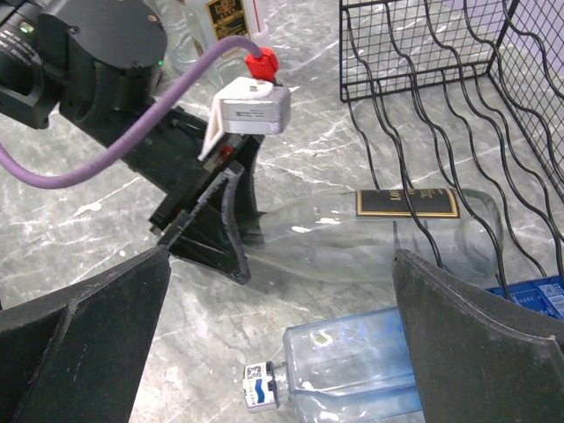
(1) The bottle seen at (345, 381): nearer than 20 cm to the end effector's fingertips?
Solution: Yes.
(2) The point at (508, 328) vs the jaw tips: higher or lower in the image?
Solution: Lower.
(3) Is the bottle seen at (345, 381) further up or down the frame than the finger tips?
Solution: Down.
